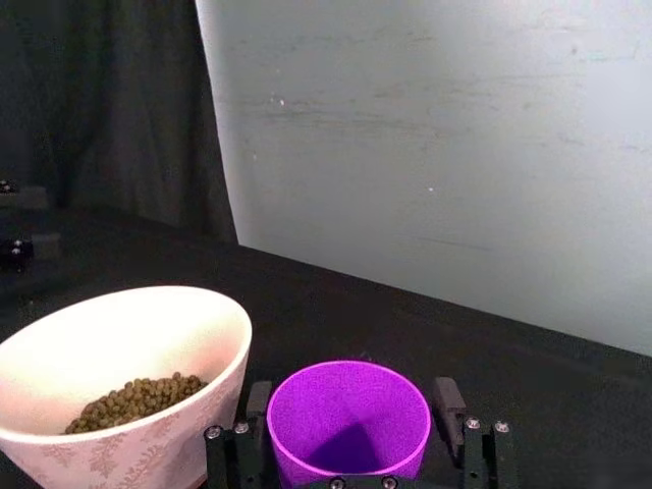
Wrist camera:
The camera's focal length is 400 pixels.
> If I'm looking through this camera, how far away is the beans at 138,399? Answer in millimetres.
255 mm
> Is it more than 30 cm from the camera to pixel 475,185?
yes
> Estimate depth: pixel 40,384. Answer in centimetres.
22.4 cm
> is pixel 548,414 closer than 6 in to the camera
no
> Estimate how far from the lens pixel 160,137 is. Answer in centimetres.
83.5 cm
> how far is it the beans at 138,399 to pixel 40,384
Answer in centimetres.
5.5 cm
